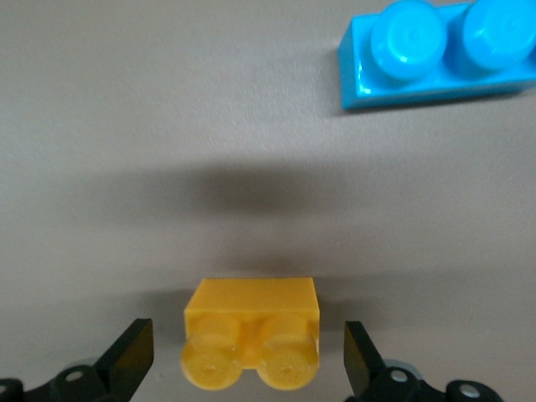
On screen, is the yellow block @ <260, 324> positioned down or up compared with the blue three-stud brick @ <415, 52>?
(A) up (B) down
(B)
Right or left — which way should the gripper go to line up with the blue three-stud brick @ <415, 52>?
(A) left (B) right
(B)
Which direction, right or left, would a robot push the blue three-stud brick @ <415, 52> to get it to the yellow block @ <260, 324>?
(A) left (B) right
(A)
